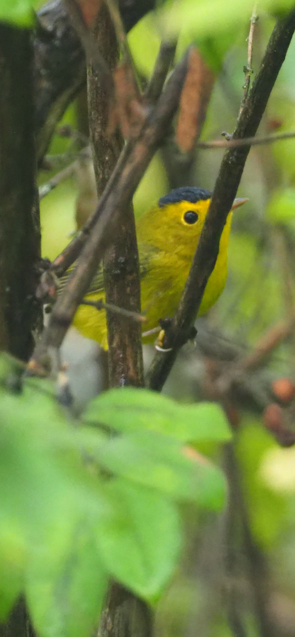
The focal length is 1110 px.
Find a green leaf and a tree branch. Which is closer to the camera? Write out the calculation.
Green leaf: at (158, 415), depth ≈ 36.8 cm
Tree branch: at (112, 209), depth ≈ 40.9 cm
Depths: 36.8 < 40.9
Closer to the camera: green leaf
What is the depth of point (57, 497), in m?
0.330
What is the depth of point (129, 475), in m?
0.348
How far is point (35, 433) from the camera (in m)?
0.342
